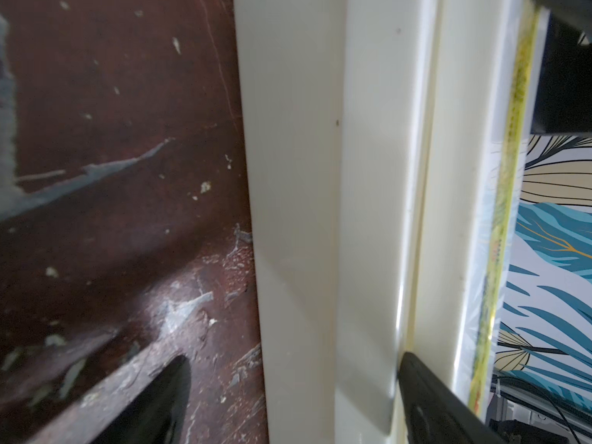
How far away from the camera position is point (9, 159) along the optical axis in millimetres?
71

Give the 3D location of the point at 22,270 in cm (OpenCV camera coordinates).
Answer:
(-8.1, 1.3, 7.6)

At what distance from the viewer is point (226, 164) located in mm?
117

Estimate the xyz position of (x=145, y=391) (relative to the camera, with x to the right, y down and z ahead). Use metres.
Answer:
(-0.043, 0.046, 0.075)

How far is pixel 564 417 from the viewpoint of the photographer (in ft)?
1.766

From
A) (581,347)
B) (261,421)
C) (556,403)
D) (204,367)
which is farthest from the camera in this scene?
(556,403)

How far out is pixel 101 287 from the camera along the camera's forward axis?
90mm

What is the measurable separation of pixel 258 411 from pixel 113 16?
0.184m

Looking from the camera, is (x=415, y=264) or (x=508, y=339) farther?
(x=508, y=339)

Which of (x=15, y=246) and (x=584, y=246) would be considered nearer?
(x=15, y=246)

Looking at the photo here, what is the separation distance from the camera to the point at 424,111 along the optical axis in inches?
2.60

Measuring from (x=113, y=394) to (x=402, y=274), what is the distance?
0.369 ft

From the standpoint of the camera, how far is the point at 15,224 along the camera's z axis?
2.89 inches

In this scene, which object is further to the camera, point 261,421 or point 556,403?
point 556,403

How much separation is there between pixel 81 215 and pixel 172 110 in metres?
0.047

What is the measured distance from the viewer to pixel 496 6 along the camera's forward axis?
6.2 cm

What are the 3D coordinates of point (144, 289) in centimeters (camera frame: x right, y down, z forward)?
(-5.9, 2.4, 10.0)

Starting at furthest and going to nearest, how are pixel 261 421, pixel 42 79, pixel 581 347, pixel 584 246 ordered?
pixel 581 347 → pixel 584 246 → pixel 261 421 → pixel 42 79

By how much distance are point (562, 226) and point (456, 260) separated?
517 mm

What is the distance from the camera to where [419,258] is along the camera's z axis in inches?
3.22

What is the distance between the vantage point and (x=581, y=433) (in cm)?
51.8

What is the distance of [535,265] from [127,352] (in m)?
0.625

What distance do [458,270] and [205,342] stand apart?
108mm
